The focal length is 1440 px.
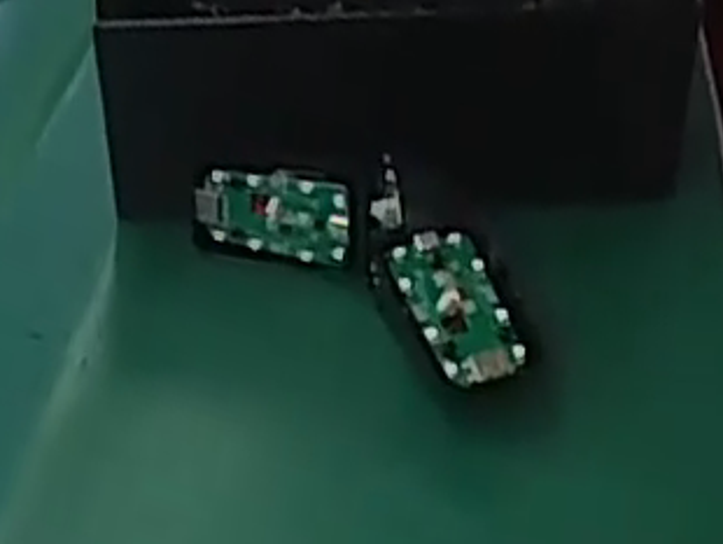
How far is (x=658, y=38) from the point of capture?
1.822 ft

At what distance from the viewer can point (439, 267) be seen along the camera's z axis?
1.643ft

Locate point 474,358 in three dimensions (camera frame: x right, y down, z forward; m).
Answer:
(0.038, 0.029, 0.480)

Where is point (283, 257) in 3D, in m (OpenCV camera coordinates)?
(-0.030, -0.005, 0.551)

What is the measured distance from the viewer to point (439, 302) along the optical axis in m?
0.493

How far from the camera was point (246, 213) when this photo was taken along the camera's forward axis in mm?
547

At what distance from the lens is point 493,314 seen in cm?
49.5

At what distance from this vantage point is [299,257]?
550mm

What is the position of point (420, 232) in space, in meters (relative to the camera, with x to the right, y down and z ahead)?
(0.021, -0.014, 0.509)

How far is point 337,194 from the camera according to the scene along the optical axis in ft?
1.740

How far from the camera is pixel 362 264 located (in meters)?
0.546

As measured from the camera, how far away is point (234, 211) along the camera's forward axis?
0.548m

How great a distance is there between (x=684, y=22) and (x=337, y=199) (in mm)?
154
